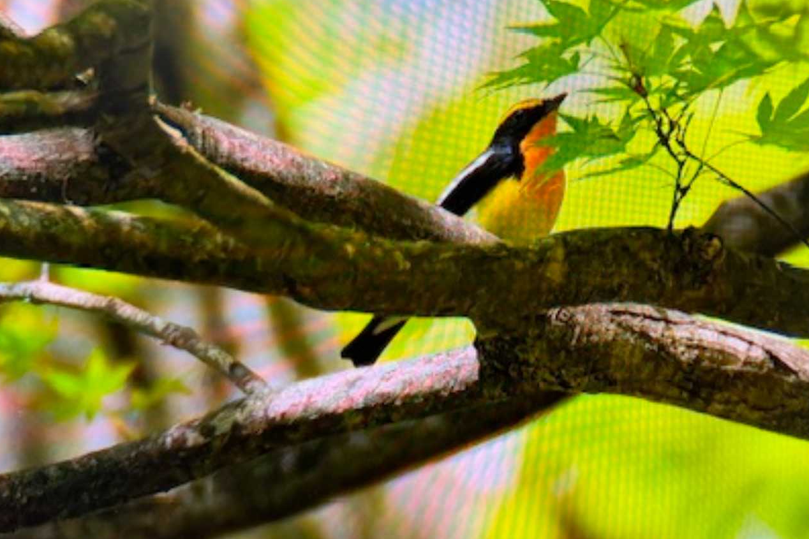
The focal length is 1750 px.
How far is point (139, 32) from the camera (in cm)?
42.6
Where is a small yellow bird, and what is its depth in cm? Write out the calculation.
Position in the image: (494, 200)
Edge pixels: (358, 365), (564, 93)
Apparent size = √((564 − 358)² + (365 − 93)²) = 341 px
Actual size ≈ 12.5 cm
Distance from the camera = focal length × actual size / apparent size = 1750 × 12.5 / 341 = 64.1 cm
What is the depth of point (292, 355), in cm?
65.1
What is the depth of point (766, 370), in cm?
54.1
